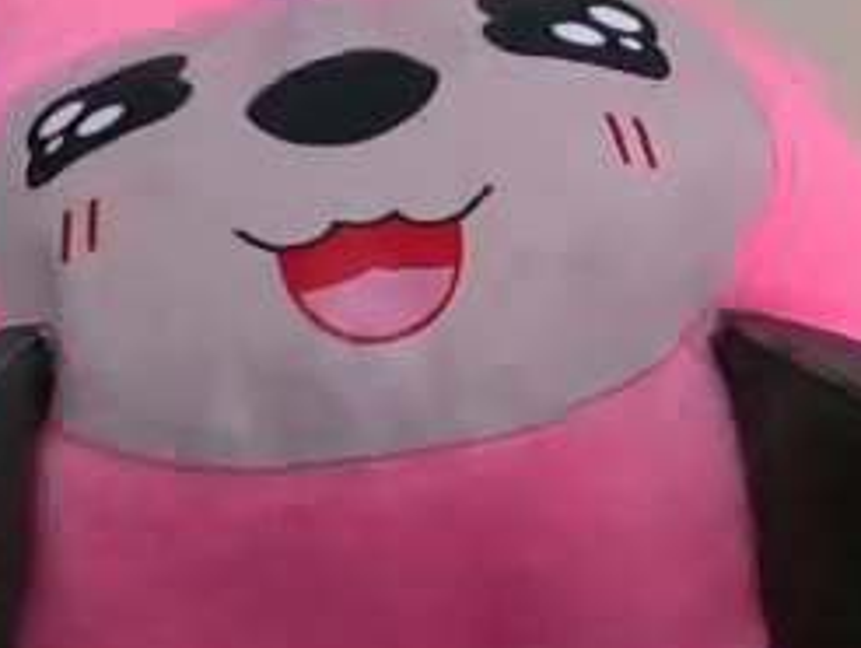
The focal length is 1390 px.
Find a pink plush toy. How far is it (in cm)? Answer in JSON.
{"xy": [379, 250], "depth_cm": 9.1}
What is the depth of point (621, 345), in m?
0.090
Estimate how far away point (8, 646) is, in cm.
8.4
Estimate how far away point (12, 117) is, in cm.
11.7
